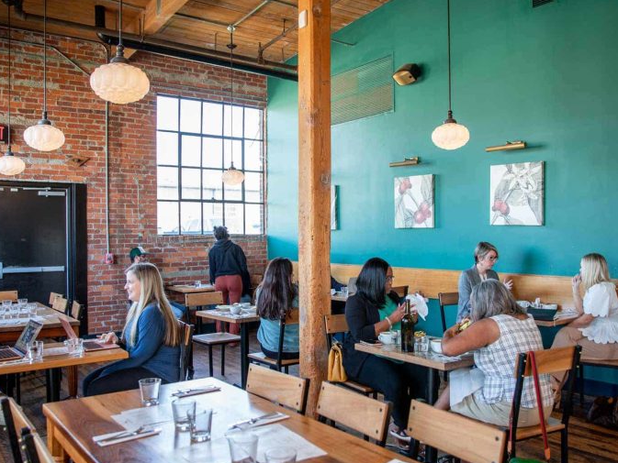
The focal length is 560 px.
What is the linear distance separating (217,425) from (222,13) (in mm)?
6707

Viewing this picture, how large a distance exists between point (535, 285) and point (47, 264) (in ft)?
20.7

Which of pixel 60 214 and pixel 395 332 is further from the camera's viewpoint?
pixel 60 214

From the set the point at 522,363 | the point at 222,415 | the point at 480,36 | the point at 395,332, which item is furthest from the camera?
the point at 480,36

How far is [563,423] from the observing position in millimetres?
3012

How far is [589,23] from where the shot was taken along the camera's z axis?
5.12 m

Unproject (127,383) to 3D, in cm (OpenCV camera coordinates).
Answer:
(-116, 98, 362)

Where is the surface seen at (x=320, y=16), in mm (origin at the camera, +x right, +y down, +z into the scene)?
(92, -1602, 4209)

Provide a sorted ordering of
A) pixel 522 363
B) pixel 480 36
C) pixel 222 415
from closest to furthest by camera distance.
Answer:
pixel 222 415
pixel 522 363
pixel 480 36

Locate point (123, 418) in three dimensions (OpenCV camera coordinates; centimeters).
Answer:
(-74, 75, 227)

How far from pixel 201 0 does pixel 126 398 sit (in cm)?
601

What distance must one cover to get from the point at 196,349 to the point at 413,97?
4243 mm

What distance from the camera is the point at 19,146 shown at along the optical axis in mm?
7624

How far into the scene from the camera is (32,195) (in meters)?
7.77

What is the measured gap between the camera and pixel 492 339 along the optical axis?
296 centimetres

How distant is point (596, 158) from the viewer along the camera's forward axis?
507 centimetres

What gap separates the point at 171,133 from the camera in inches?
348

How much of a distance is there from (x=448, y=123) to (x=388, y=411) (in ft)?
12.5

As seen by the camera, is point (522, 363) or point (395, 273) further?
point (395, 273)

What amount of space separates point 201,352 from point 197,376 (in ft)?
4.23

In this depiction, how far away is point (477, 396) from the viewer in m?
3.06

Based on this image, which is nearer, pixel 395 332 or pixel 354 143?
pixel 395 332

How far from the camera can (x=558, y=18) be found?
538 cm
